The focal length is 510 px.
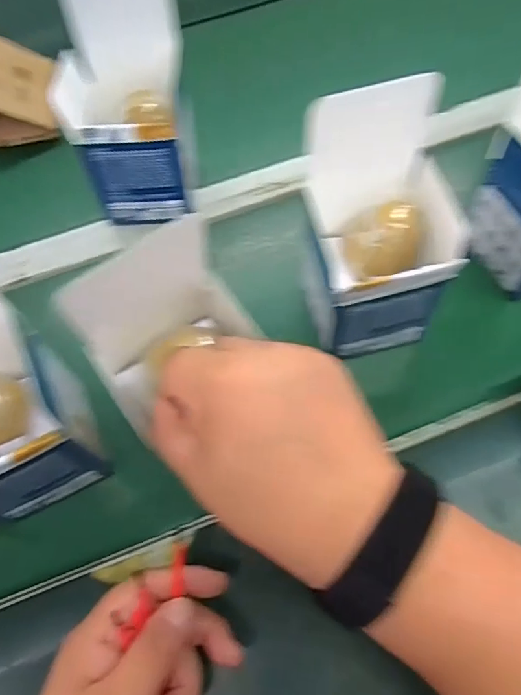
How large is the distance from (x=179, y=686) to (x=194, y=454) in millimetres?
155

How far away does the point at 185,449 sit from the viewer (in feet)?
0.763

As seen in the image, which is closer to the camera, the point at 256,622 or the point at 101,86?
the point at 256,622

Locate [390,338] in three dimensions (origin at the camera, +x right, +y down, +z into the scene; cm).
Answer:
(10.2, -0.8, 39.9)

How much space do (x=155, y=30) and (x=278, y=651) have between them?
46.7cm

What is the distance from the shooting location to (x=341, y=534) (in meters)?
0.205

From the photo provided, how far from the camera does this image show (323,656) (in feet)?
1.132

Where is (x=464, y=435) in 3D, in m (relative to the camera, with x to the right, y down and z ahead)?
(0.158, 0.068, 0.397)

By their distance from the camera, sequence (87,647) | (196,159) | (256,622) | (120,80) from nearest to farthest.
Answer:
(87,647), (256,622), (120,80), (196,159)

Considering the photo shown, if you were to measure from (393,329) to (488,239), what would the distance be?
0.121 meters

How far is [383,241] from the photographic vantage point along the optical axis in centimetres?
34.9

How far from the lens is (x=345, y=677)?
0.342m

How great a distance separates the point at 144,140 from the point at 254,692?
1.317 ft

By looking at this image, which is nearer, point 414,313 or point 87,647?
point 87,647

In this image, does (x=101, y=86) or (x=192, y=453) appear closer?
(x=192, y=453)

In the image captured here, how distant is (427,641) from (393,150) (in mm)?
281

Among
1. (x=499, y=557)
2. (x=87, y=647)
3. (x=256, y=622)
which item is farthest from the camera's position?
(x=256, y=622)

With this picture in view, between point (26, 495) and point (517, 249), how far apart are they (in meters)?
0.400

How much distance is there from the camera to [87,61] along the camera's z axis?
0.422 metres

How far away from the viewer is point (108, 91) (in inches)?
17.47

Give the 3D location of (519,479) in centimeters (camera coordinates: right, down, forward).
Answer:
(18.4, 9.4, 36.6)

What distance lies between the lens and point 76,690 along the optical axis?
0.257m

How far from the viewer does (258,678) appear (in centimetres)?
33.4
